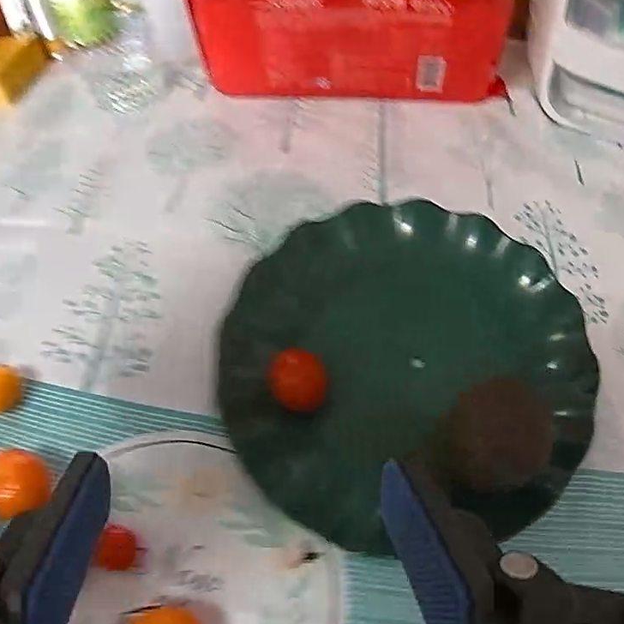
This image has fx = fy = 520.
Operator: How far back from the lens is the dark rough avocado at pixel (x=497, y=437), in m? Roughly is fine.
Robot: 0.24 m
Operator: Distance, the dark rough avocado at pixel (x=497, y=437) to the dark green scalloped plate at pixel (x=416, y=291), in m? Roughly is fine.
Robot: 0.13 m
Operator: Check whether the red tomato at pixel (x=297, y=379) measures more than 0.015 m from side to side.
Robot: Yes
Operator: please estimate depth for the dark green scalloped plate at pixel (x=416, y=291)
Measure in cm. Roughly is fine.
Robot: 34 cm
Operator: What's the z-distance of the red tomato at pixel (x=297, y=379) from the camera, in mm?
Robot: 299 mm
